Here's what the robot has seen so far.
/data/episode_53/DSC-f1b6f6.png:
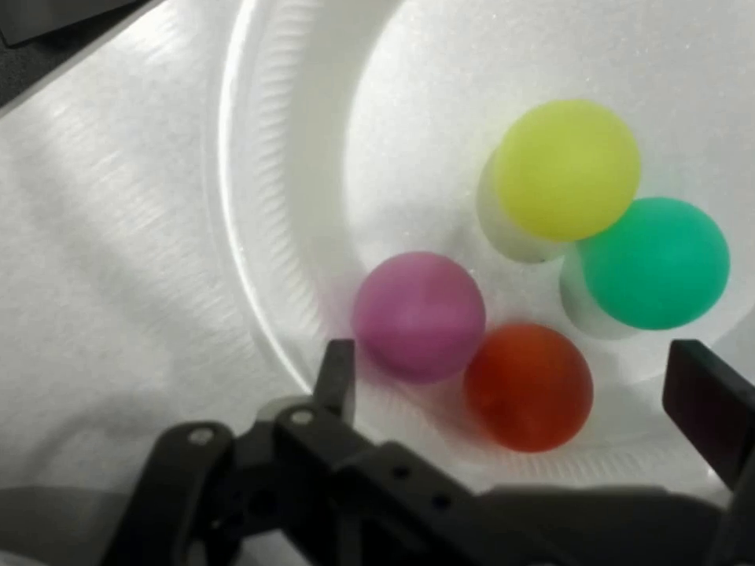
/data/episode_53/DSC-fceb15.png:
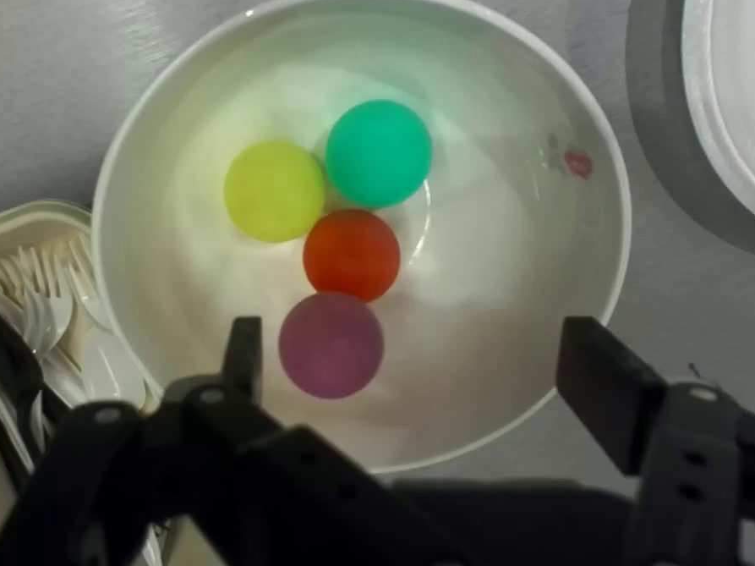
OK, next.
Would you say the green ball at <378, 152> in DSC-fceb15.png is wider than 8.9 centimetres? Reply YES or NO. NO
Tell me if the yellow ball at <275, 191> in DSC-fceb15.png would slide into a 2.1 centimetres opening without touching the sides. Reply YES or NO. NO
